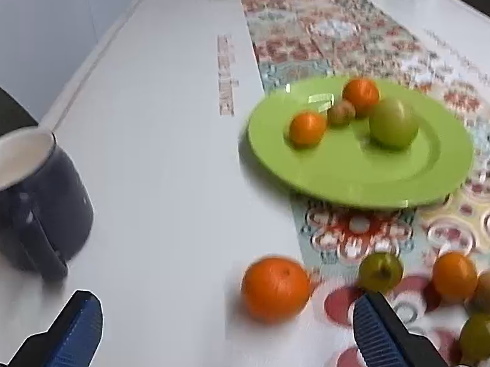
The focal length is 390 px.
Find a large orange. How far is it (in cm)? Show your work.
Position in the image: (275, 284)
Opposite edges: (243, 300), (308, 276)
Size in pixels = √((308 - 243)² + (300 - 276)²) = 69 px
Physical size ≈ 4.1 cm
Depth = focal length × physical size / size in pixels = 390 × 4.1 / 69 = 23.2 cm
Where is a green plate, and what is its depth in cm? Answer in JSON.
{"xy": [345, 168], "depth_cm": 32.8}
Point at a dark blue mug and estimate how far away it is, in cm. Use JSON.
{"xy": [30, 199], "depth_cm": 23.7}
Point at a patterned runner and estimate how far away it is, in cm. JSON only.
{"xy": [303, 34], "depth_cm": 60.2}
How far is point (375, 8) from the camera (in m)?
0.718
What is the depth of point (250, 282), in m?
0.219
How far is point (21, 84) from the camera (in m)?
1.165
